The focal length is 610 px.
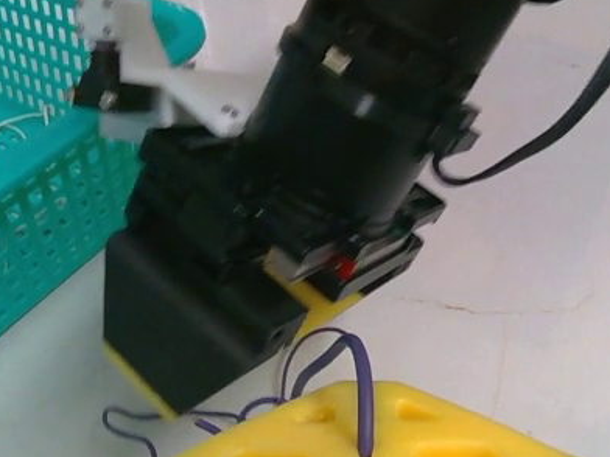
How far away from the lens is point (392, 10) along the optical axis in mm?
144

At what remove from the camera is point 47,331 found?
302mm

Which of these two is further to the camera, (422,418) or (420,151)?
(420,151)

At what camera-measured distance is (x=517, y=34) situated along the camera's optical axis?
0.467 m

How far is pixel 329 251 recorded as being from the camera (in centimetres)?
16.5

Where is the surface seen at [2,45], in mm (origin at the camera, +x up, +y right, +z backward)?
(115, -189, -392)

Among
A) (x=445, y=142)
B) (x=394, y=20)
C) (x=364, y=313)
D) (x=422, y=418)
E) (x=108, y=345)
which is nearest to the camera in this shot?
(x=422, y=418)

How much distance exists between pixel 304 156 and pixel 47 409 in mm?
184

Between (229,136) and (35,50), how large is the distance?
251 millimetres

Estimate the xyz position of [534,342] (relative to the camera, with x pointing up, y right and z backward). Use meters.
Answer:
(-0.053, 0.107, -0.279)

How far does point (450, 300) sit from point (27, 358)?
0.652ft

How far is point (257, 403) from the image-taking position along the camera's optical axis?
26.9cm

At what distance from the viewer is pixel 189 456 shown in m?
0.074

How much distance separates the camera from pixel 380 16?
146 mm

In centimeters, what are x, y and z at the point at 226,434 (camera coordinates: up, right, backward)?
(-2.5, -0.9, -7.8)

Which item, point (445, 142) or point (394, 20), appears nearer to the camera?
point (394, 20)

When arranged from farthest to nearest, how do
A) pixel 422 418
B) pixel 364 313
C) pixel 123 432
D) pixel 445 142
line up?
pixel 364 313 → pixel 123 432 → pixel 445 142 → pixel 422 418

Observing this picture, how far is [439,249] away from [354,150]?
6.91 inches

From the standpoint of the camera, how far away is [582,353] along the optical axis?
10.75 inches

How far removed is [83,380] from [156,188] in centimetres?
14.5

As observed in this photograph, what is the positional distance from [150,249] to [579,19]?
0.443 metres

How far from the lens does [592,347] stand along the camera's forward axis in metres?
0.275

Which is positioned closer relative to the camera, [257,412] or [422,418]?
[422,418]
